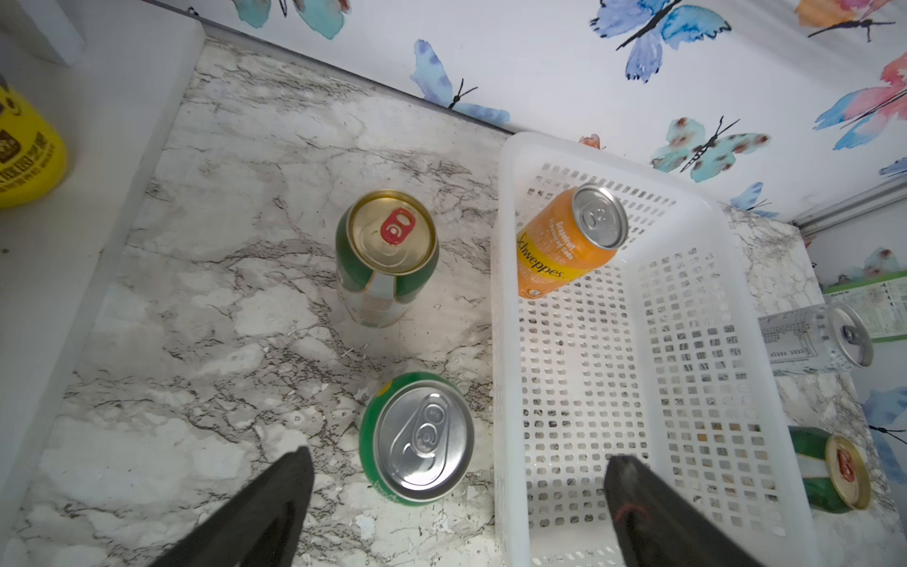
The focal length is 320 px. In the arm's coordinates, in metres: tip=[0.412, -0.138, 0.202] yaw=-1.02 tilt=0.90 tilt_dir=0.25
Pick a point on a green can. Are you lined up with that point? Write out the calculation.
Green can: pixel (417, 435)
Spot straight below the gripper: (407, 452)
Gap right in the image ≈ 0.004 m
Gap up in the image ≈ 0.007 m
Image right, in the arm's axes = (cos(yaw), sin(yaw)) = (cos(-1.02), sin(-1.02)) = (0.523, -0.852)
Image up, in the arm's axes = (-sin(yaw), cos(yaw)) = (0.852, 0.523)
Move = gap right * image right + gap up * image up = 0.004 * (0.523, -0.852) + 0.007 * (0.852, 0.523) = (0.008, 0.000) m
Target = tip + move = (0.412, -0.138) + (0.008, 0.000) = (0.420, -0.138) m
Length of the move = sqrt(0.008^2 + 0.000^2) = 0.008 m
Lined up (within 0.02 m)? 0.008 < 0.02, so yes
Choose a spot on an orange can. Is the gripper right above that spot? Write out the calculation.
Orange can: pixel (574, 235)
Spot straight below the gripper: (407, 452)
Gap right in the image ≈ 0.115 m
Gap up in the image ≈ 0.132 m
Image right, in the arm's axes = (cos(yaw), sin(yaw)) = (cos(-1.02), sin(-1.02)) = (0.523, -0.852)
Image up, in the arm's axes = (-sin(yaw), cos(yaw)) = (0.852, 0.523)
Move = gap right * image right + gap up * image up = 0.115 * (0.523, -0.852) + 0.132 * (0.852, 0.523) = (0.173, -0.029) m
Target = tip + move = (0.412, -0.138) + (0.173, -0.029) = (0.585, -0.167) m
Length of the move = sqrt(0.173^2 + (-0.029)^2) = 0.175 m
Lined up (within 0.02 m)? 0.175 >= 0.02, so no
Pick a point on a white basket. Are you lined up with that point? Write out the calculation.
White basket: pixel (631, 361)
Spot straight below the gripper: (407, 452)
Gap right in the image ≈ 0.276 m
Gap up in the image ≈ 0.073 m
Image right, in the arm's axes = (cos(yaw), sin(yaw)) = (cos(-1.02), sin(-1.02)) = (0.523, -0.852)
Image up, in the arm's axes = (-sin(yaw), cos(yaw)) = (0.852, 0.523)
Move = gap right * image right + gap up * image up = 0.276 * (0.523, -0.852) + 0.073 * (0.852, 0.523) = (0.207, -0.197) m
Target = tip + move = (0.412, -0.138) + (0.207, -0.197) = (0.619, -0.335) m
Length of the move = sqrt(0.207^2 + (-0.197)^2) = 0.286 m
Lined up (within 0.02 m)? 0.286 >= 0.02, so no
